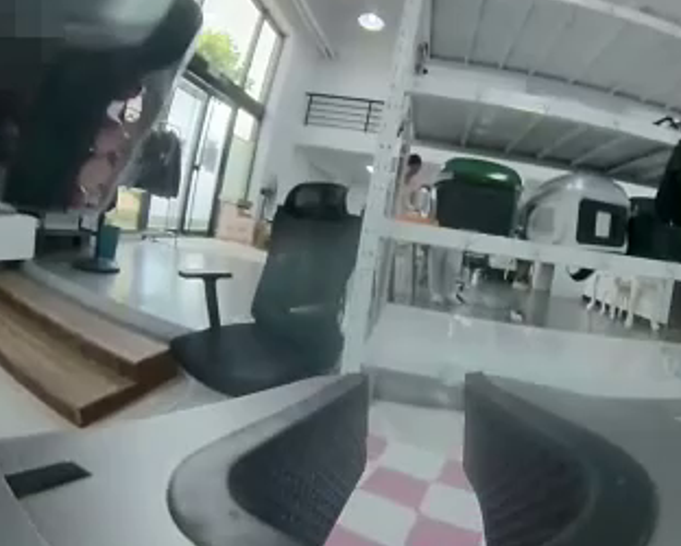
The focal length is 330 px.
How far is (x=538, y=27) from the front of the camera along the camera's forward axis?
0.838 meters

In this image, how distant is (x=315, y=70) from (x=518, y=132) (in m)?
6.291

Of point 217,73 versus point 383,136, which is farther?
point 217,73

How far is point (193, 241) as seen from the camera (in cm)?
495.0

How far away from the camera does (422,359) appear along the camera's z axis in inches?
36.66

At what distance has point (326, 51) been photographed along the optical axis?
5775mm

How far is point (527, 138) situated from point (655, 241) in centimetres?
62.4

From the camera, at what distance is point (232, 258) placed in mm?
4305

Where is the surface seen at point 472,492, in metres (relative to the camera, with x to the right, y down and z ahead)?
(0.171, 0.328, 0.425)

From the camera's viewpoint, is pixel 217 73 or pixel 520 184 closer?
pixel 520 184

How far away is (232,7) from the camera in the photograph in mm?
4322

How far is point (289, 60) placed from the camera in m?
5.726

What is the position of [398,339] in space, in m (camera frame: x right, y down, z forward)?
(0.184, 0.223, 1.089)

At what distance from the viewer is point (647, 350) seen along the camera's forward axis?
1.093m

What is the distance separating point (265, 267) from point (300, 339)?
367mm

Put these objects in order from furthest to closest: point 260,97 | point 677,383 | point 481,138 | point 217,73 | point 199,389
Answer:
point 260,97 > point 217,73 > point 199,389 > point 481,138 > point 677,383

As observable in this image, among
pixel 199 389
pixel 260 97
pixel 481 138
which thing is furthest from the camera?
pixel 260 97

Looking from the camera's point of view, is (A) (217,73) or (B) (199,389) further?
(A) (217,73)

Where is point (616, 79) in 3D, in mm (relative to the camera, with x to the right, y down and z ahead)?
(1227, -857, 982)

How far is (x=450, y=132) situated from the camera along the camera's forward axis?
120.1 cm

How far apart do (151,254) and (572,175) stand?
12.537 ft

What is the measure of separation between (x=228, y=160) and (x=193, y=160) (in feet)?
2.656

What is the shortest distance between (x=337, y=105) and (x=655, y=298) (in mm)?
6316
